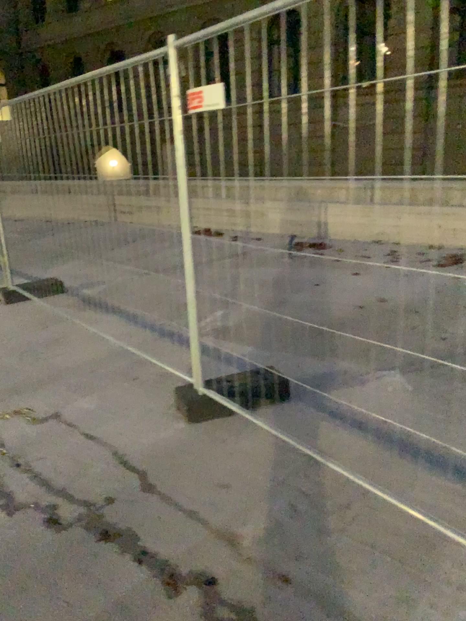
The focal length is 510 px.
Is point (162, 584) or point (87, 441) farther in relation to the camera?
point (87, 441)

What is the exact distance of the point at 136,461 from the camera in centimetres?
255

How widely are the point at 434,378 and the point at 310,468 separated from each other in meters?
1.27

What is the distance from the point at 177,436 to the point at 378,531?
1.18 meters

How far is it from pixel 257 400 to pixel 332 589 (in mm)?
1060

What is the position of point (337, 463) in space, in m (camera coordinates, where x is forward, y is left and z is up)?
(2.40, -0.49, -0.75)

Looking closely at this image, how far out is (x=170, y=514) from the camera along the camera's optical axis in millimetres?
2156

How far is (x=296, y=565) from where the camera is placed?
1.86 m

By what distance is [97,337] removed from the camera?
4.28m

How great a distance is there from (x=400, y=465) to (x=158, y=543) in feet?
3.75

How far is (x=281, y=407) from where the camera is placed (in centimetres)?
254

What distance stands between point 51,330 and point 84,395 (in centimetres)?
146

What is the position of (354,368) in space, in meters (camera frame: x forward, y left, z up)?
(3.44, -0.83, -0.44)

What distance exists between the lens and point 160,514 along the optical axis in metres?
2.16

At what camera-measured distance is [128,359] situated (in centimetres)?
379

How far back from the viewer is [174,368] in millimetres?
3539

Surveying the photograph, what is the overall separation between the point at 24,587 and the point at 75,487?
56 centimetres

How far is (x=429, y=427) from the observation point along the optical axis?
8.82 ft

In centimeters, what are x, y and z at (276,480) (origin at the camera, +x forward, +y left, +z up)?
(233, -20, -81)
